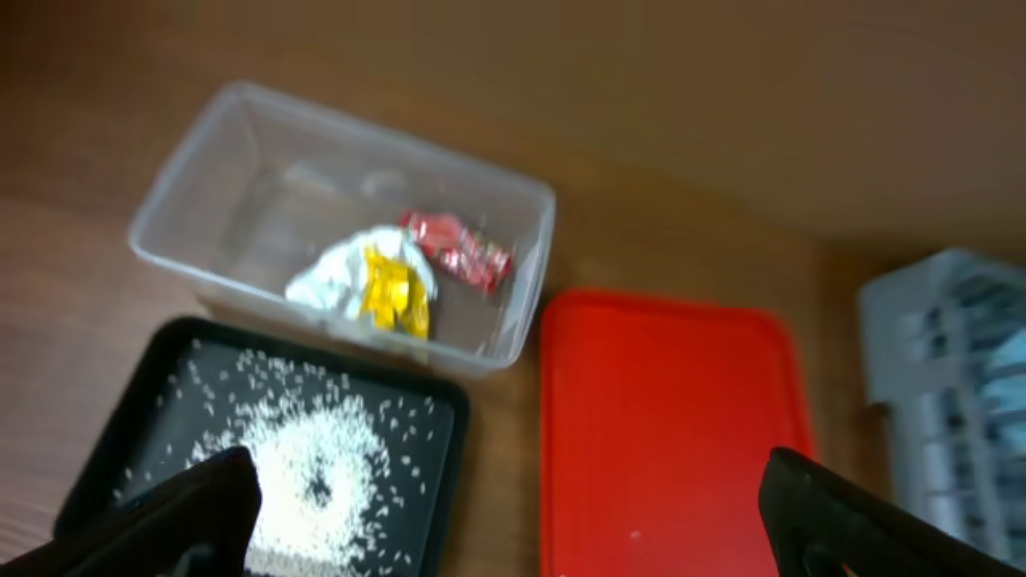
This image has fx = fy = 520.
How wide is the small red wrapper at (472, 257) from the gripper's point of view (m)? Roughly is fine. 0.05
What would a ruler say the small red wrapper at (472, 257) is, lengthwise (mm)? 120
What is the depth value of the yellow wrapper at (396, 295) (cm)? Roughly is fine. 47
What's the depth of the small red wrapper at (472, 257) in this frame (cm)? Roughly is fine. 53
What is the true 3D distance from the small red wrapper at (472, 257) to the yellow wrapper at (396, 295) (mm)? 92
